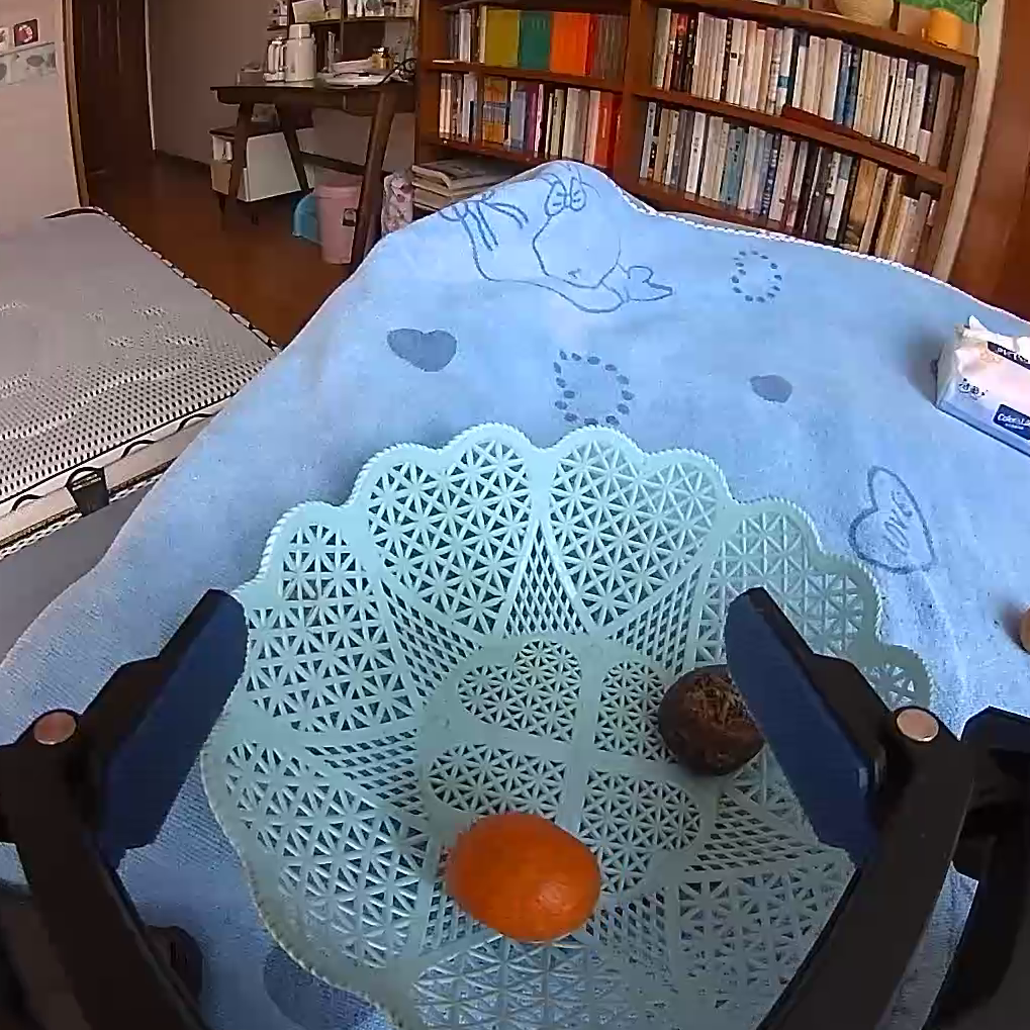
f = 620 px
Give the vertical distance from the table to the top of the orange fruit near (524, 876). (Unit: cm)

4.4cm

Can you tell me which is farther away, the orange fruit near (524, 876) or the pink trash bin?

the pink trash bin

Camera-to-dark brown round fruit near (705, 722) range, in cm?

17.3cm

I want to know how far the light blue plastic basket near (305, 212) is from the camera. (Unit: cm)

260.8cm

